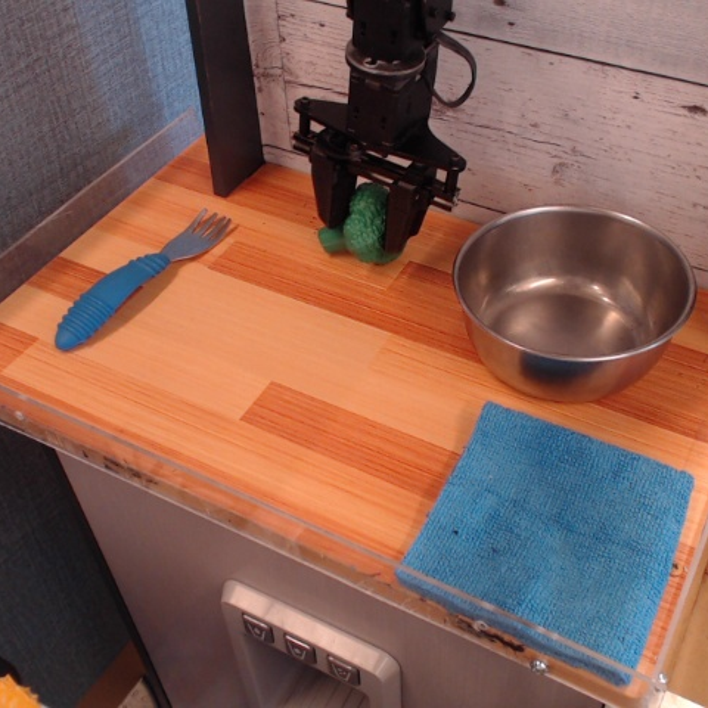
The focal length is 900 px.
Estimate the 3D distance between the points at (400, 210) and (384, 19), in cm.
10.2
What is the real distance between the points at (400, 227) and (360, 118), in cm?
6.4
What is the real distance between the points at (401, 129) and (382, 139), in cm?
1.2
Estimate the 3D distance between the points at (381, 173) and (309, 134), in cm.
4.9
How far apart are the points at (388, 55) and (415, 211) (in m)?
0.09
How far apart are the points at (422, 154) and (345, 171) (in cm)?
6.2
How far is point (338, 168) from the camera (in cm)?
50.2
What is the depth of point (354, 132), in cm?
47.1
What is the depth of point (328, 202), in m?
0.51
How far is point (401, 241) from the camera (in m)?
0.50
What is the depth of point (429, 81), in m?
0.47
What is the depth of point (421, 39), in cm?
43.2
